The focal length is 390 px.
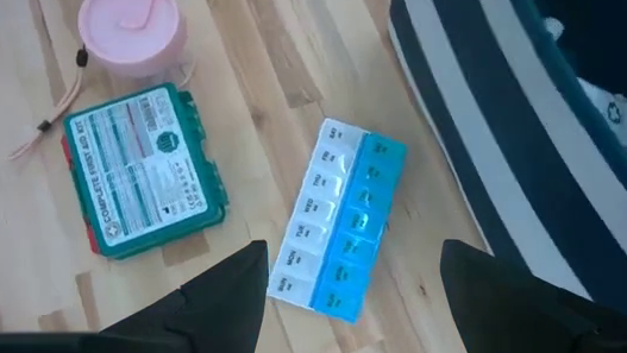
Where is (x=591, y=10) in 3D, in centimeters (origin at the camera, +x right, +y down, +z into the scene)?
(30.7, -18.3, 42.6)

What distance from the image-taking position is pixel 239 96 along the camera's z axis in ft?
1.441

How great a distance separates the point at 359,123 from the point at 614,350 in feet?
1.307

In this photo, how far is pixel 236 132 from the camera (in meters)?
0.430

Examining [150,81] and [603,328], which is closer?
[603,328]

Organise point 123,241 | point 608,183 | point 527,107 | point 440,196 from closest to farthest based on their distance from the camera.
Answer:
1. point 608,183
2. point 527,107
3. point 123,241
4. point 440,196

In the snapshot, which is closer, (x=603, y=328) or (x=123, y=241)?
(x=603, y=328)

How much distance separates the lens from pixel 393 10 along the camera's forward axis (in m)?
0.423

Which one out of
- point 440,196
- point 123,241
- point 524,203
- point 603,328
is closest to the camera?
point 603,328

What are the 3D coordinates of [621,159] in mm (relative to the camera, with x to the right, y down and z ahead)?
(135, -7, 166)

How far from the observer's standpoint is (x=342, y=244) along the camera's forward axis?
1.227 ft

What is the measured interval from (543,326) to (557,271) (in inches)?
10.10

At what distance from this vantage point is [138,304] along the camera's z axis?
38.4cm

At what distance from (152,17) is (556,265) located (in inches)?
15.57

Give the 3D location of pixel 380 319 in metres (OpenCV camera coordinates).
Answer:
(0.069, 0.147, 0.393)

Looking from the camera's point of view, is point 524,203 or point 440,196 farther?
point 440,196

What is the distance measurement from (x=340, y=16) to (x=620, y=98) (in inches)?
12.45

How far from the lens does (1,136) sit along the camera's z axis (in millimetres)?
416

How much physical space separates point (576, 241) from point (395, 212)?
0.654ft

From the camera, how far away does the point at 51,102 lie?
42.7 centimetres

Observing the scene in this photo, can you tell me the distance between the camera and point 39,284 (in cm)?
38.4

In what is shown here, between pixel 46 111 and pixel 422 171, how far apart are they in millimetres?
417

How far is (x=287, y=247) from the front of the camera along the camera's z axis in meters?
0.373
